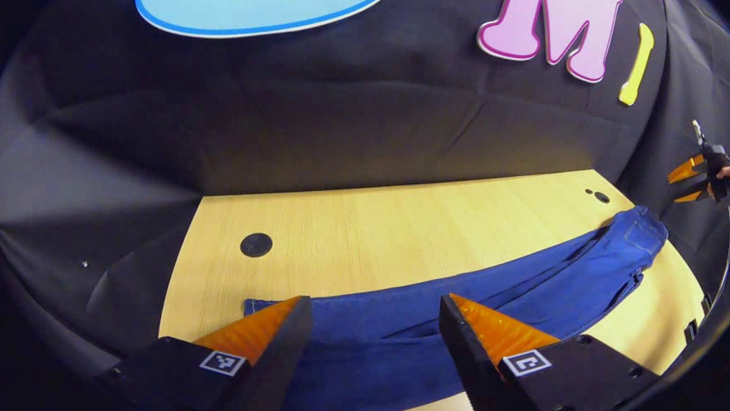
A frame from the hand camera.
Question: distance camera the point at (404, 48)
Measure in cm. A rough figure will do.
Answer: 25cm

Question: How far is the point at (277, 299) from where the picture was taken? Measure in cm. A rough figure will do.
Answer: 34cm

Question: I want to know how far the point at (301, 157) is from the camera. Measure in cm. A rough figure will do.
Answer: 41cm

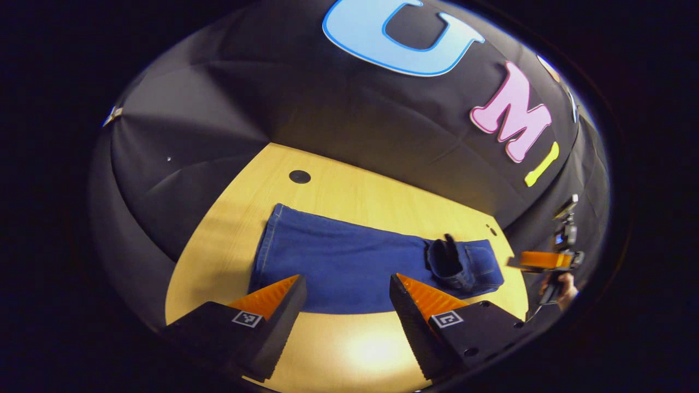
Question: distance camera the point at (436, 245)
Measure in cm. A rough figure will do.
Answer: 37cm

Question: How far is the point at (419, 271) from where the picture was taken? Measure in cm. A rough figure will do.
Answer: 33cm

Question: I want to know how far the point at (311, 231) is from the camera. Measure in cm. A rough figure will do.
Answer: 33cm

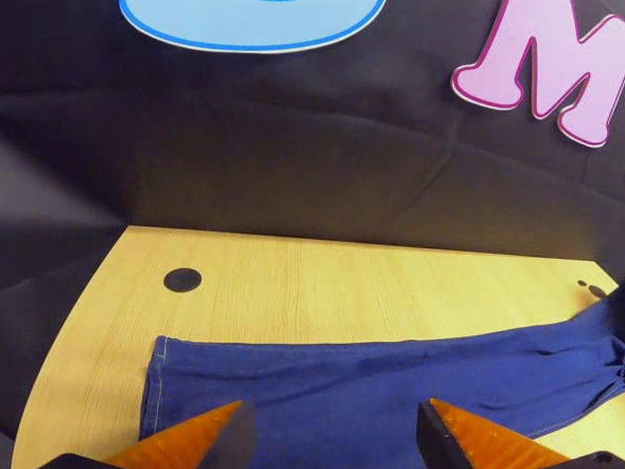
Question: distance camera the point at (456, 16)
Measure in cm. A rough figure will do.
Answer: 28cm

Question: How far is the point at (520, 40) from where the picture was taken? Measure in cm. A rough figure will do.
Answer: 29cm

Question: I want to know how far the point at (422, 265) is from the camera. Measure in cm. A rough figure will do.
Answer: 57cm

